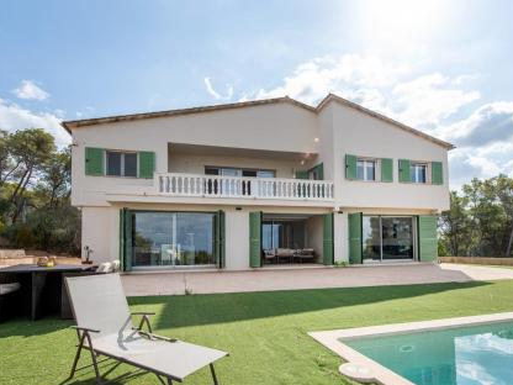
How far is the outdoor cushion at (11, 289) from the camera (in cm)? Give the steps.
Opposite edges: (0, 289), (20, 287)
Physical size: about 35.5 cm
Size in the image = sqrt((20 - 0)^2 + (289 - 287)^2) = 20 px
Focal length: about 310 px
Depth = focal length * physical size / size in the image = 310 * 35.5 / 20 = 550.2 cm
